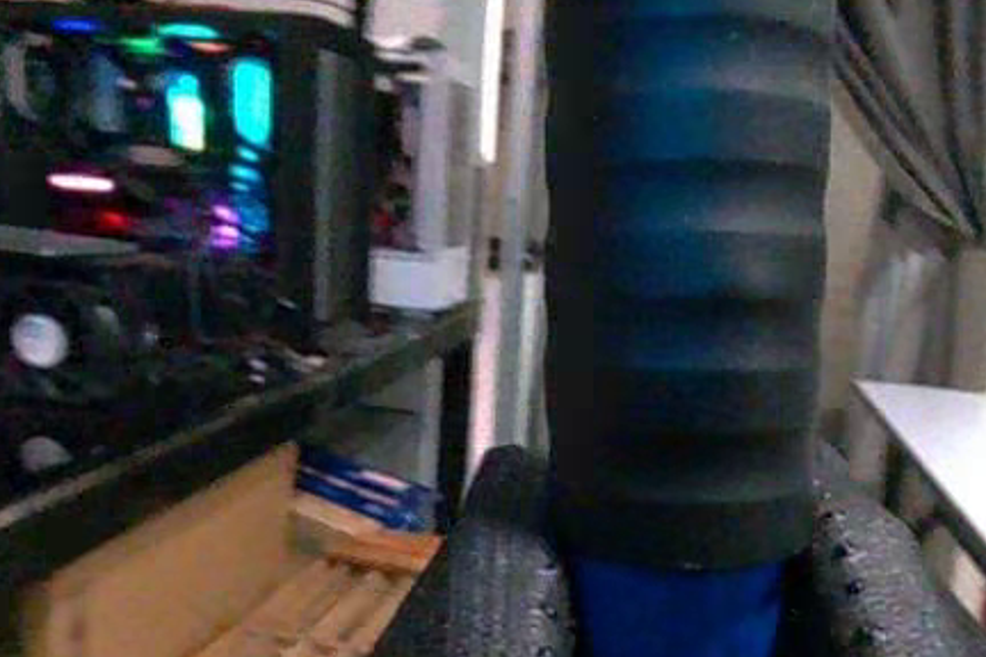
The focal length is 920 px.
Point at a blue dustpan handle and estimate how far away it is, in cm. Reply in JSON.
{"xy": [676, 204], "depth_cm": 6.5}
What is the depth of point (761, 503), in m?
0.07
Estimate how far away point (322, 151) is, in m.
1.09
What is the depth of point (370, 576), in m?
1.10
